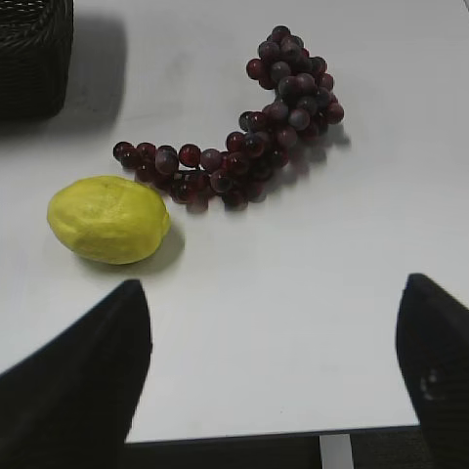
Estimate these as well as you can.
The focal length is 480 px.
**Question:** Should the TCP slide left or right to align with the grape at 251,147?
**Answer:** left

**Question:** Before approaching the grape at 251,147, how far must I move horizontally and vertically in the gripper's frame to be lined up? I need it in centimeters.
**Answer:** left by 1.5 centimeters, then down by 3.0 centimeters

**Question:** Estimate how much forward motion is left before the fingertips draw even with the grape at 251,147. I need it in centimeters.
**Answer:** 25.7 centimeters

